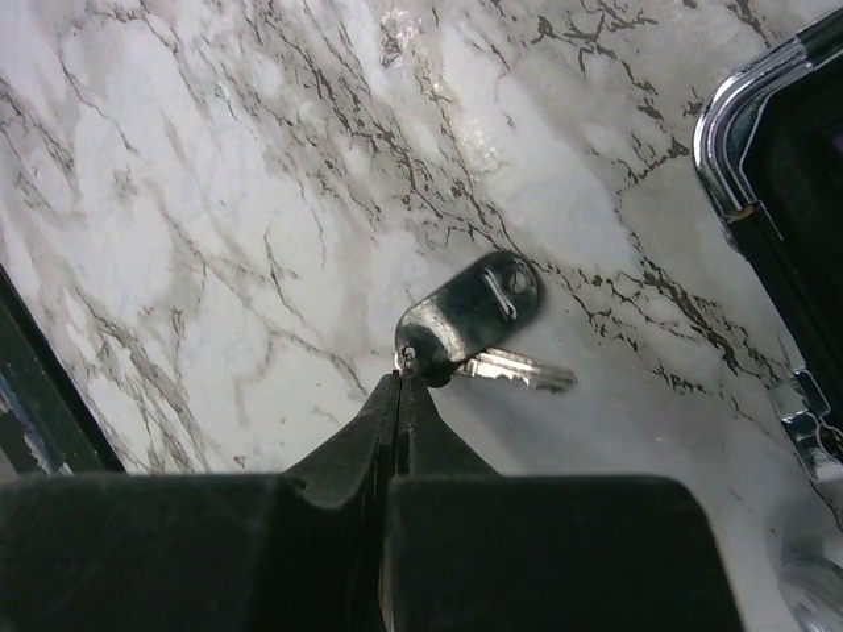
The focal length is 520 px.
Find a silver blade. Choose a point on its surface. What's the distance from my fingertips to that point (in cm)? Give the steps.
Where the fingertips would meet: at (403, 387), depth ≈ 14.9 cm
Silver blade: at (493, 362), depth ≈ 15.1 cm
Forward = object depth - fingertip depth = 15.1 - 14.9 = 0.2 cm
Right of the fingertips ≈ 2.6 cm
Down from the fingertips ≈ -0.7 cm
Straight-line distance = sqrt(forward^2 + right^2 + down^2) = sqrt(0.2^2 + 2.6^2 + (-0.7)^2) = 2.7 cm
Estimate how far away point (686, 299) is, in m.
0.122
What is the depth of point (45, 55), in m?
0.217
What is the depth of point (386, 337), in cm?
17.1
